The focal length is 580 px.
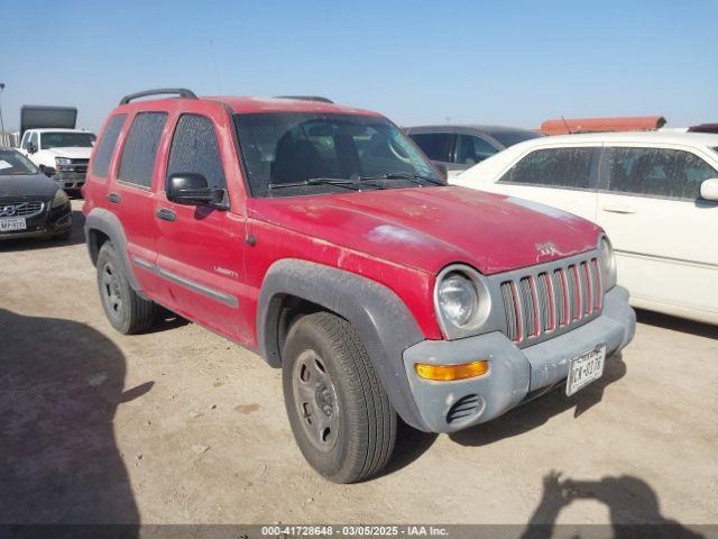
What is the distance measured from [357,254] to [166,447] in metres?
1.63

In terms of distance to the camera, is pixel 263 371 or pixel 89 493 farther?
pixel 263 371

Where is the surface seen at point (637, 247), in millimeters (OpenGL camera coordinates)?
(2264, 178, -4750)

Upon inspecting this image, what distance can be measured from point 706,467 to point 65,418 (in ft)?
11.9

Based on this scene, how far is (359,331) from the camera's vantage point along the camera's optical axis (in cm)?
253

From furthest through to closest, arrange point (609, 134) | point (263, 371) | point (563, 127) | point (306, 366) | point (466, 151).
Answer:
point (563, 127)
point (466, 151)
point (609, 134)
point (263, 371)
point (306, 366)

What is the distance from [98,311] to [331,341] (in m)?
3.81

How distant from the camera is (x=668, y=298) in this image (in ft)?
15.3

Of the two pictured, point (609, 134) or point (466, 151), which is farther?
point (466, 151)

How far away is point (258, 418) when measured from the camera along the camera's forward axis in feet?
11.7

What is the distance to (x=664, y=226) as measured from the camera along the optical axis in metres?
4.62

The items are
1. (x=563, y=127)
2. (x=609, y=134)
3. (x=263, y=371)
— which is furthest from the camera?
(x=563, y=127)

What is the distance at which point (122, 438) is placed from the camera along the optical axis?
334 cm

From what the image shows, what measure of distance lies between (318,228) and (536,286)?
3.49 feet

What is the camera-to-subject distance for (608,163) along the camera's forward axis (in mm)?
5082

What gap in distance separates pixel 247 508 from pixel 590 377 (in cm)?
177

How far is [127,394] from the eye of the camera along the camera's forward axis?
3883mm

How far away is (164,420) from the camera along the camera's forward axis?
3555mm

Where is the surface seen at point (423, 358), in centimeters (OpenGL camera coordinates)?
(26, -36, -235)

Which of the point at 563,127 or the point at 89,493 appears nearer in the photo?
the point at 89,493

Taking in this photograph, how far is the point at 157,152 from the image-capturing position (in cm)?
409

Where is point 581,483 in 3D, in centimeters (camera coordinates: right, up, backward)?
(110, -105, -288)

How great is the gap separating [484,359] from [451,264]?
416mm
